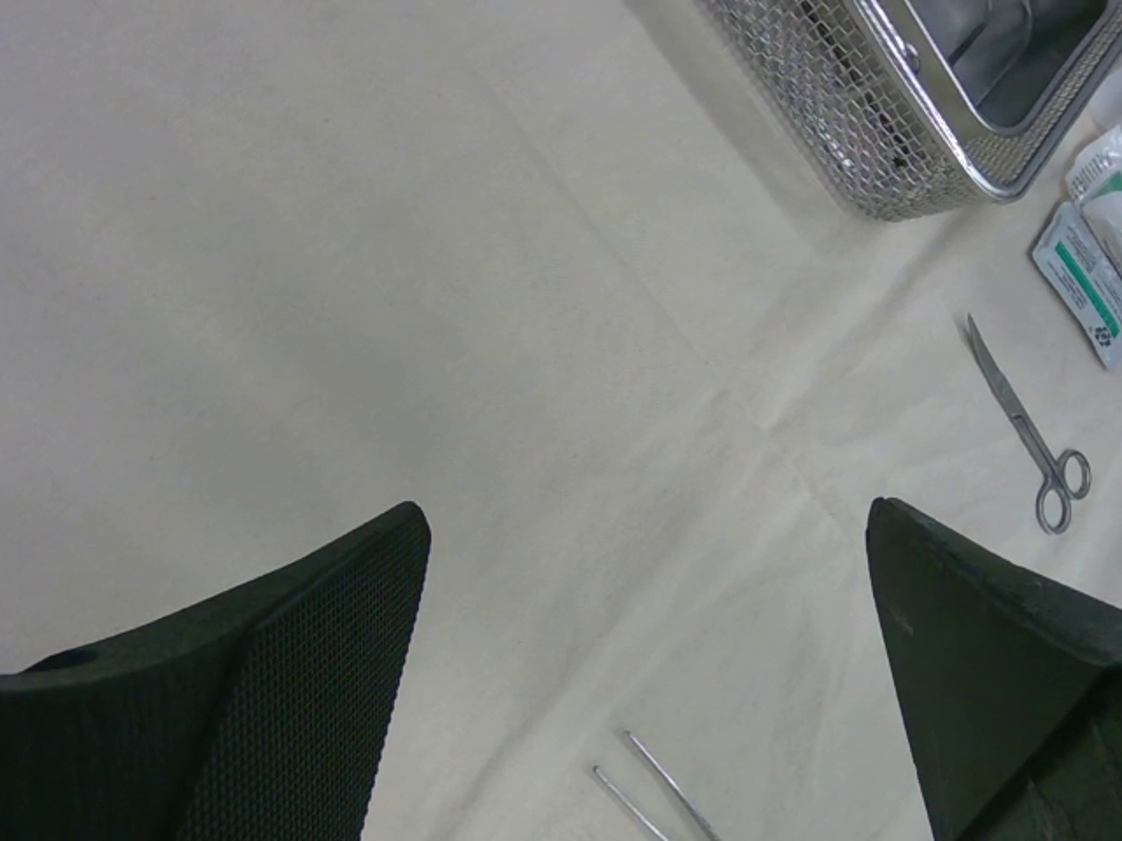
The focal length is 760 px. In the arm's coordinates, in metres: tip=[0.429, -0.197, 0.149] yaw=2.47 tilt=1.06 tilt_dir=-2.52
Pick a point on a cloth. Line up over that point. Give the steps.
Cloth: at (342, 254)
Going straight down, the gripper lands at: (485, 516)
Gap right in the image ≈ -0.052 m
Gap up in the image ≈ 0.084 m
Image right, in the arm's axes = (cos(yaw), sin(yaw)) = (cos(2.47), sin(2.47)) = (-0.783, 0.622)
Image up, in the arm's axes = (-sin(yaw), cos(yaw)) = (-0.622, -0.783)
Move = gap right * image right + gap up * image up = -0.052 * (-0.783, 0.622) + 0.084 * (-0.622, -0.783) = (-0.012, -0.098) m
Target = tip + move = (0.429, -0.197) + (-0.012, -0.098) = (0.417, -0.295) m
Length of the move = sqrt((-0.012)^2 + (-0.098)^2) = 0.099 m
Lined up before the move (within 0.02 m)? 0.099 >= 0.02, so no
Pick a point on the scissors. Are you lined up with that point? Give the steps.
Scissors: at (1050, 463)
Going straight down, the gripper lands at: (485, 516)
Gap right in the image ≈ 0.312 m
Gap up in the image ≈ 0.031 m
Image right, in the arm's axes = (cos(yaw), sin(yaw)) = (cos(2.47), sin(2.47)) = (-0.783, 0.622)
Image up, in the arm's axes = (-sin(yaw), cos(yaw)) = (-0.622, -0.783)
Move = gap right * image right + gap up * image up = 0.312 * (-0.783, 0.622) + 0.031 * (-0.622, -0.783) = (-0.264, 0.170) m
Target = tip + move = (0.429, -0.197) + (-0.264, 0.170) = (0.165, -0.027) m
Length of the move = sqrt((-0.264)^2 + 0.170^2) = 0.314 m
Lined up (within 0.02 m)? 0.314 >= 0.02, so no
